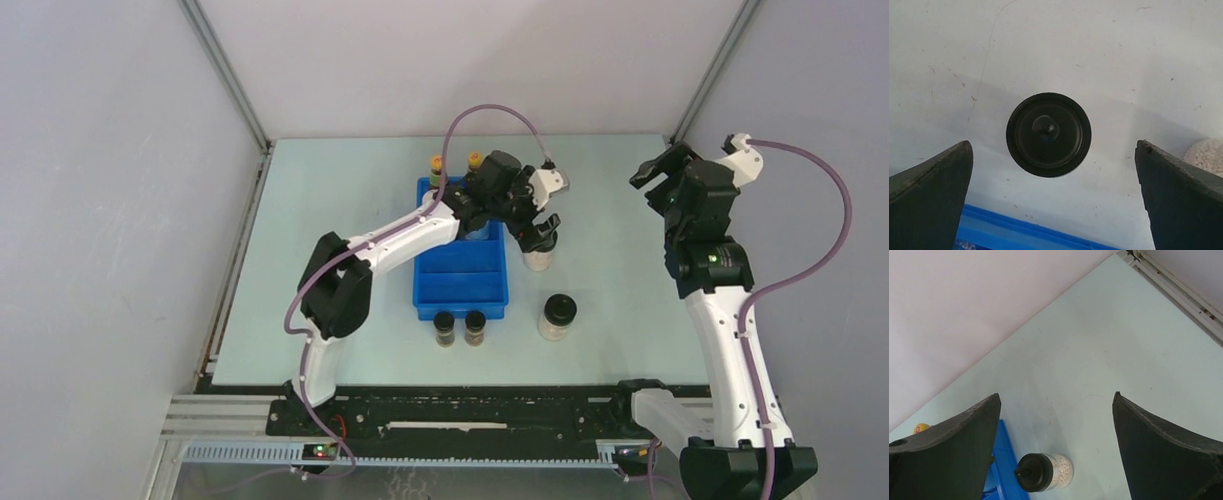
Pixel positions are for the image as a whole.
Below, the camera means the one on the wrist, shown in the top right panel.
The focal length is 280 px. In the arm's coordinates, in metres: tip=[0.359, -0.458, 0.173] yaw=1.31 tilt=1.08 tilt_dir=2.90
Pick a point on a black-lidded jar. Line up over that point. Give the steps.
Black-lidded jar: at (1048, 134)
Spot straight below the gripper: (1056, 151)
Offset right in the image ≈ -0.005 m
Offset up in the image ≈ 0.009 m
Image right, in the arm's axes = (cos(yaw), sin(yaw)) = (cos(1.31), sin(1.31)) = (0.258, 0.966)
Image up, in the arm's axes = (-sin(yaw), cos(yaw)) = (-0.966, 0.258)
Move = offset right × image right + offset up × image up = -0.005 × (0.258, 0.966) + 0.009 × (-0.966, 0.258) = (-0.010, -0.003) m
Target = tip + move = (0.359, -0.458) + (-0.010, -0.003) = (0.349, -0.461) m
Distance to move = √((-0.010)² + (-0.003)²) = 0.010 m
Lined up to begin with (within 0.02 m)? 0.010 < 0.02, so yes
